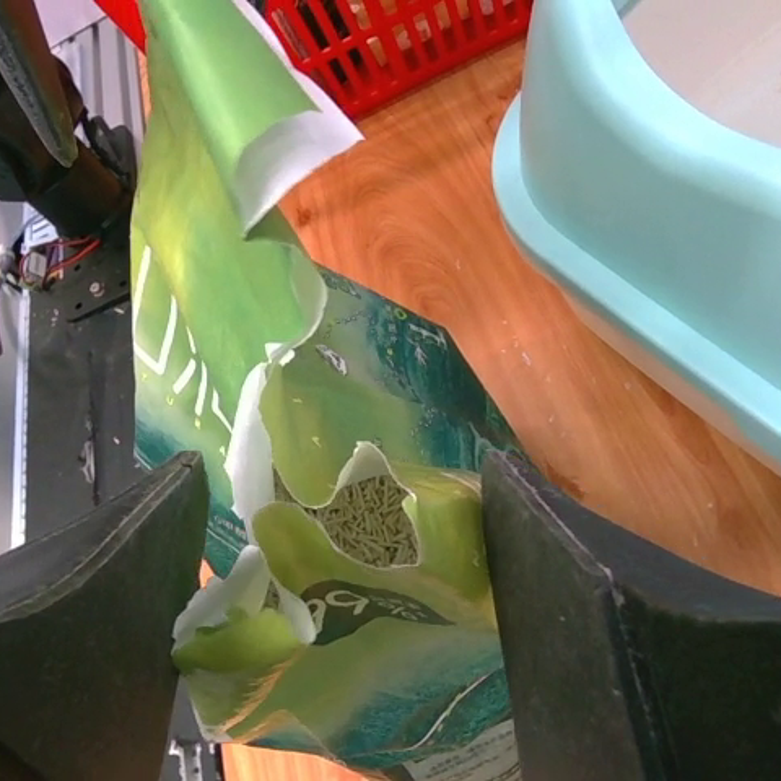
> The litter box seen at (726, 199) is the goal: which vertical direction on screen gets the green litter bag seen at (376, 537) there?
Up
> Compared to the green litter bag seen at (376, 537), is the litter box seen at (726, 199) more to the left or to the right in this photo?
Right
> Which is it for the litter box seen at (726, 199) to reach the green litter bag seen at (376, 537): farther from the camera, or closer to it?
Closer
